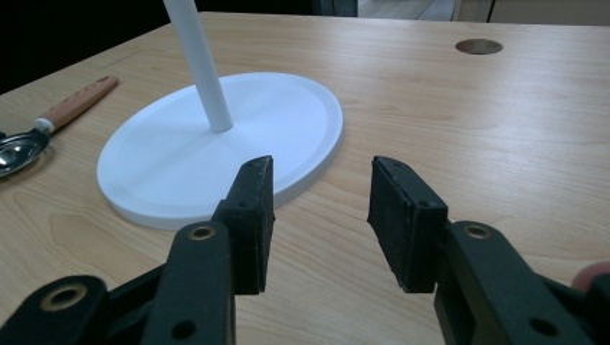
lens-to-surface at 438,84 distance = 30.4 cm
range to the surface at 351,216 = 19.4 cm
the surface at 351,216–the surface at 438,84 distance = 18.8 cm
the surface at 216,178 compared to the surface at 502,242, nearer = The surface at 502,242
camera depth of the surface at 592,145 = 21.5 cm
the surface at 396,250 vs the surface at 150,26 nearer camera = The surface at 396,250
straight-line distance the surface at 216,178 to the surface at 592,145 = 26.2 cm
the surface at 502,242 distance from the surface at 396,250 = 2.6 cm
